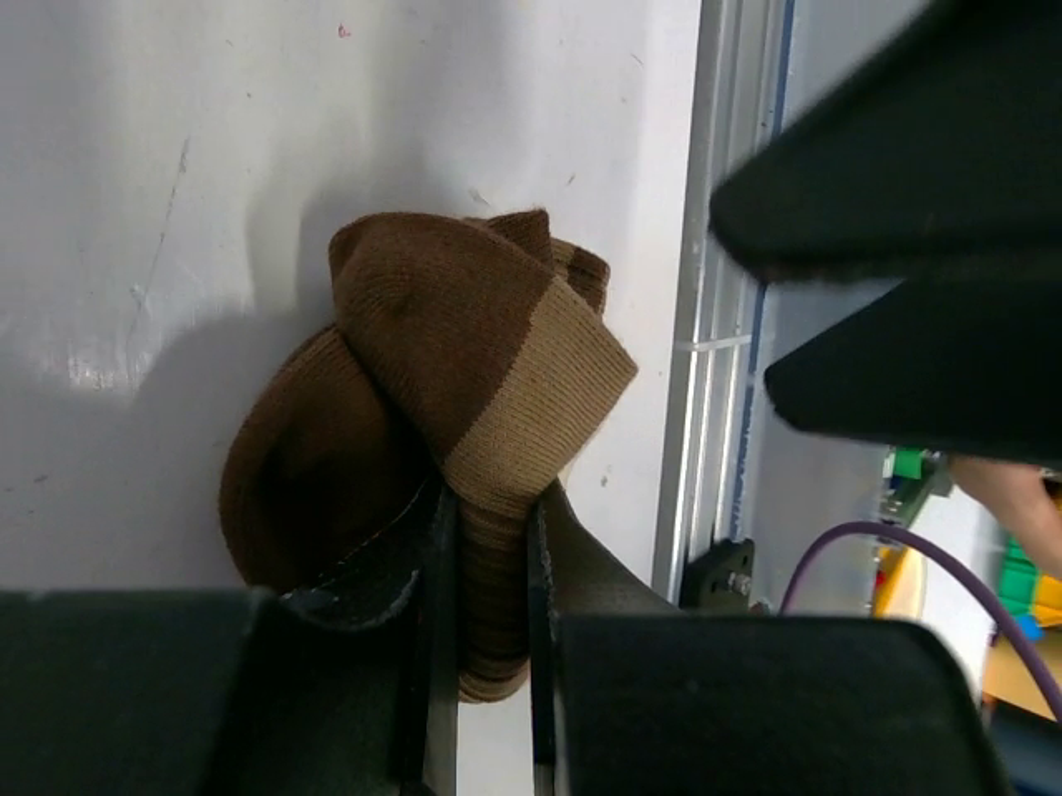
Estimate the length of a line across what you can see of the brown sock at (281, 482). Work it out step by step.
Physical size ~ 3.6 cm
Endpoints: (222, 528), (388, 401)
Apparent size = sqrt((388 - 222)**2 + (528 - 401)**2) = 209 px
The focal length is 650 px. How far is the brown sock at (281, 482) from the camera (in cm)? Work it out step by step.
Distance from the camera = focal length * physical size / apparent size = 650 * 3.6 / 209 = 11.2 cm
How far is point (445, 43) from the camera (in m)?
0.148
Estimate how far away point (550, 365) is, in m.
0.117
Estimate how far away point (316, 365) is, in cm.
11.4
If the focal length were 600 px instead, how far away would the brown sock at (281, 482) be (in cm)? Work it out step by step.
Distance from the camera = focal length * physical size / apparent size = 600 * 3.6 / 209 = 10.3 cm
